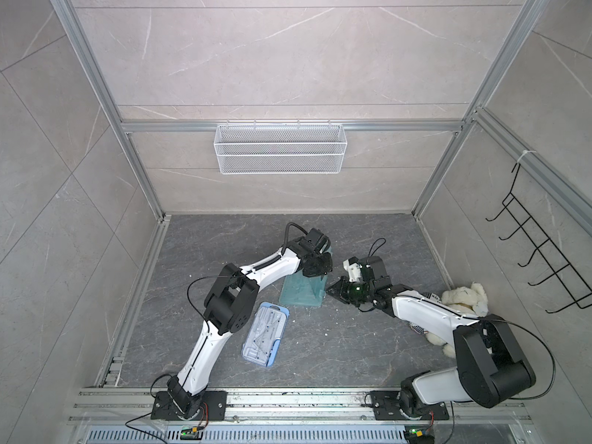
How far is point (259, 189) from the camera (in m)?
1.178
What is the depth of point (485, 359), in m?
0.437
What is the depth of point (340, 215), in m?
1.231
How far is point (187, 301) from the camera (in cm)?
56.7
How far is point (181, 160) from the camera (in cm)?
106.2
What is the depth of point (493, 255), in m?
0.866
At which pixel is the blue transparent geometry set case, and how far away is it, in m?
(261, 345), 0.843 m
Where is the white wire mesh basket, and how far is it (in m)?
(299, 152), 0.902 m
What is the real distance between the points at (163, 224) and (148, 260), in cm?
18.5
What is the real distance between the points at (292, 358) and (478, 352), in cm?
51.9
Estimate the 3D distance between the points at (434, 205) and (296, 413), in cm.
100.7
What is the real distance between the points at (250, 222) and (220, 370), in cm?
60.6
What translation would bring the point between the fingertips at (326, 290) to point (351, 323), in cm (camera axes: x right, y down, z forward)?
8.8, 11.4, 1.0
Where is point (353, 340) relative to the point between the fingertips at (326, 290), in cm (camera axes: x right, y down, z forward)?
8.4, 15.5, -2.4
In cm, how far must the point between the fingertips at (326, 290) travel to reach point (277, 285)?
19.0
